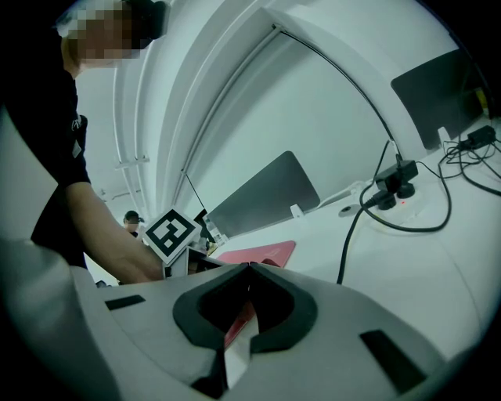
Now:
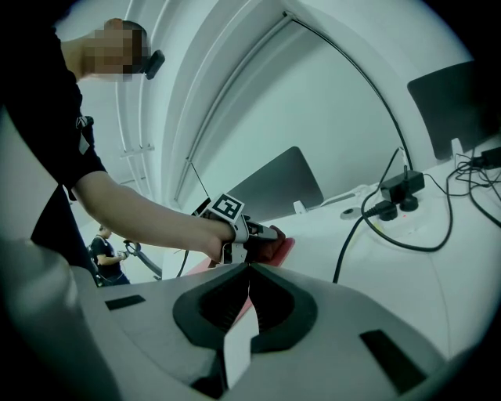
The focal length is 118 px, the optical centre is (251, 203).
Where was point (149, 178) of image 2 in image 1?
[144, 190]
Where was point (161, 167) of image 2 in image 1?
[156, 180]
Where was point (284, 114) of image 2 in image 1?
[276, 123]
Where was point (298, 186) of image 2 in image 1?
[294, 190]
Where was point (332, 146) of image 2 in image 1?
[324, 150]
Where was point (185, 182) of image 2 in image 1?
[180, 195]
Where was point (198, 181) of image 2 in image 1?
[193, 193]
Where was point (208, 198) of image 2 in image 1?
[204, 209]
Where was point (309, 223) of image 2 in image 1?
[308, 225]
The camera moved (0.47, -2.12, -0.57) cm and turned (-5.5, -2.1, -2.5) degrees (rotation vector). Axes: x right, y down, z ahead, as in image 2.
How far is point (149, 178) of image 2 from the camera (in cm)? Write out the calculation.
In image 1: (144, 190)
Lens distortion: too large to triangulate
Estimated depth ≈ 167.7 cm
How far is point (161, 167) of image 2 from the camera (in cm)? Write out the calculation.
In image 1: (156, 180)
Lens distortion: too large to triangulate
Estimated depth ≈ 159.4 cm
